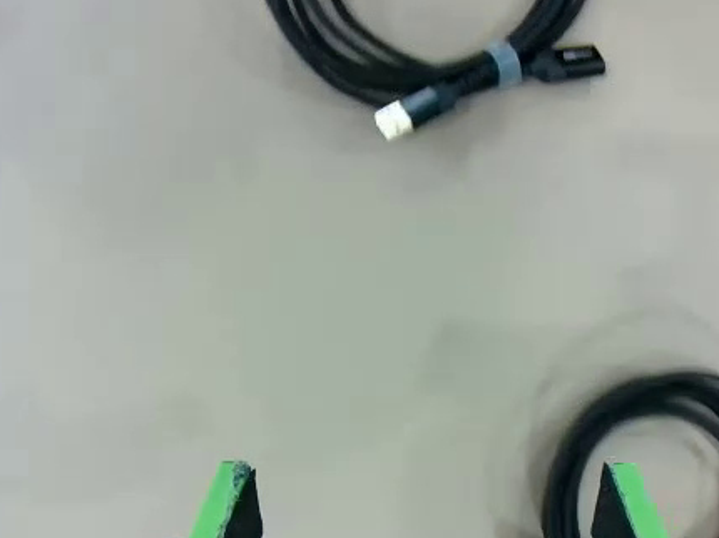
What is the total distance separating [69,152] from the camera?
0.911 feet

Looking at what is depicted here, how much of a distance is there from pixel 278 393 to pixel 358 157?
0.114 m

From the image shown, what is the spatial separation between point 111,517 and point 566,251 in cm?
26.1

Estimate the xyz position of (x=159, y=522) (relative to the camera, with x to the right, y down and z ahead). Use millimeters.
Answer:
(-102, 124, 272)

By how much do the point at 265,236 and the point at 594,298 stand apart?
15.5 cm

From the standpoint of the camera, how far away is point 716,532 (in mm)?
261

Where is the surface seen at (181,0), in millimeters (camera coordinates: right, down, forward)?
(-91, -137, 278)

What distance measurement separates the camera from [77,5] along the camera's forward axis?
0.280 m

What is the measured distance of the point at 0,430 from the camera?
27.6 cm

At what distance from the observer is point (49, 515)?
10.80 inches

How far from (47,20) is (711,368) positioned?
39.4 cm

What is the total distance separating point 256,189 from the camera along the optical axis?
0.274 meters

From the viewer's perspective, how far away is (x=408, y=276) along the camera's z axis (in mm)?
271

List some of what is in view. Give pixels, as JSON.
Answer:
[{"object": "cable", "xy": [669, 393]}]

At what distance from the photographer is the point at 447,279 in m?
0.270
